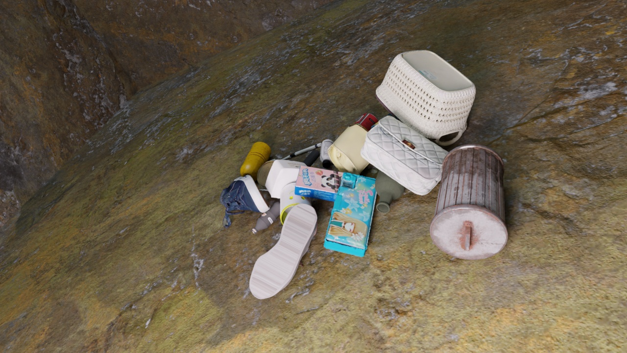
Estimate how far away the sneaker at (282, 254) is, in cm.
104.0
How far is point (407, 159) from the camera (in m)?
0.996
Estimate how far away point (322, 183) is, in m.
1.131
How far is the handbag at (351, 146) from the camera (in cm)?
121.3
